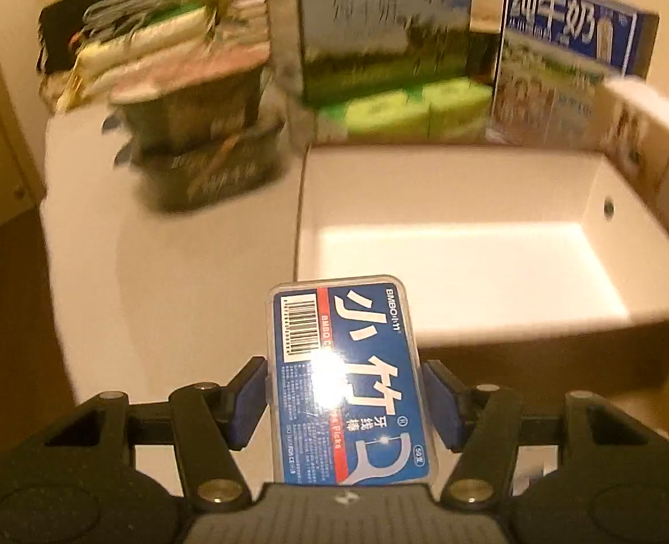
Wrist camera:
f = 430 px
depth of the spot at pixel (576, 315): 38.7 centimetres
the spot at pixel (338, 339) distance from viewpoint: 14.2 centimetres
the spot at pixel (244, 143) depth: 50.7 centimetres
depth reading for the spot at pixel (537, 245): 46.0 centimetres
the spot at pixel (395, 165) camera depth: 42.6 centimetres
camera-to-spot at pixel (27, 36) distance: 102.9 centimetres
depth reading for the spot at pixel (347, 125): 48.9 centimetres
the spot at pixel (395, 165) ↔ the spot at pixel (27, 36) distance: 146.3 centimetres
